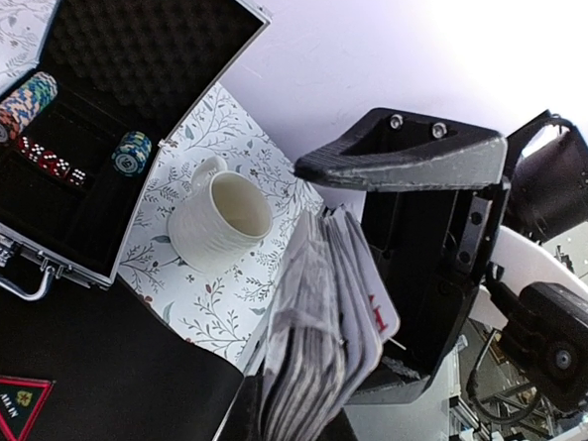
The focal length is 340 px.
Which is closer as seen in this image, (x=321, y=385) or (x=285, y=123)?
(x=321, y=385)

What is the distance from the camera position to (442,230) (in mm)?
133

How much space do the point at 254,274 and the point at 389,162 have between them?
0.373m

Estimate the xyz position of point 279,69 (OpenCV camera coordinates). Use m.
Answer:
(-0.031, -0.323, 0.676)

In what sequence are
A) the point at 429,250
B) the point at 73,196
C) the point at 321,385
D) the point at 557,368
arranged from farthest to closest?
1. the point at 73,196
2. the point at 429,250
3. the point at 557,368
4. the point at 321,385

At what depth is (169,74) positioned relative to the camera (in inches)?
13.23

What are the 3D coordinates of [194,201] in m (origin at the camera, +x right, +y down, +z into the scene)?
(-0.106, -0.020, 0.351)

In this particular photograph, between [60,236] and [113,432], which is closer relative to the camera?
[113,432]

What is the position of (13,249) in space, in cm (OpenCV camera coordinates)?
(-22.8, 2.4, 20.8)

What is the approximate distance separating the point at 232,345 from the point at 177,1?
14.56 inches

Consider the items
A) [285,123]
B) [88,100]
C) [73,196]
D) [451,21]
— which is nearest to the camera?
[73,196]

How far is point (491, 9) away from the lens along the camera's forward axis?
49.4cm

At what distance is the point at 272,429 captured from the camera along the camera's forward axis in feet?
0.210

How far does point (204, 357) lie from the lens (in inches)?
12.14

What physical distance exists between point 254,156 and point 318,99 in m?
0.200

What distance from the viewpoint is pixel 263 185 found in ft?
1.909

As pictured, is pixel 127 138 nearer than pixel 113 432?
No

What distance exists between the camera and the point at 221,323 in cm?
36.6

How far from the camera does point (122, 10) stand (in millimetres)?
272

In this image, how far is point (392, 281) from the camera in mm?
152

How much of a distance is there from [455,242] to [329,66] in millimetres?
606

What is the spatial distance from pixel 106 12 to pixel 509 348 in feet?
1.393

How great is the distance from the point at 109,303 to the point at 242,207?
0.194 metres
